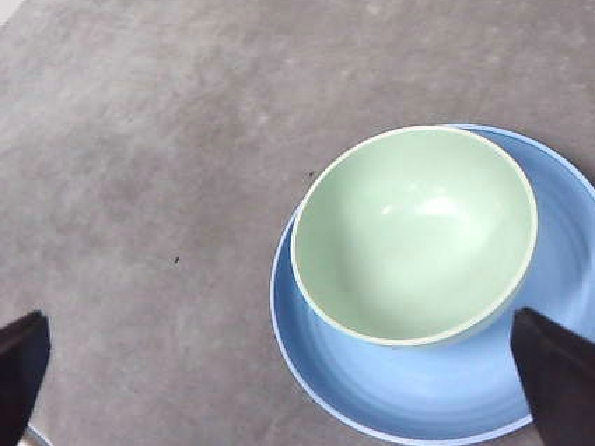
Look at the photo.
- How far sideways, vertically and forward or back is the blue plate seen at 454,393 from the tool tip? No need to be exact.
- right 9cm; down 16cm; forward 17cm
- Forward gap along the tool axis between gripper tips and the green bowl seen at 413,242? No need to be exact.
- 25cm
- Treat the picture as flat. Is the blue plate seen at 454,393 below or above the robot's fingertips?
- below
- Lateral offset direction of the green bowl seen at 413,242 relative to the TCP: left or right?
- right
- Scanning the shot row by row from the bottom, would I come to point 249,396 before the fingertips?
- yes
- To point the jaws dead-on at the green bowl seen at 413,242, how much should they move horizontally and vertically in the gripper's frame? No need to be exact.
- right 8cm; down 11cm
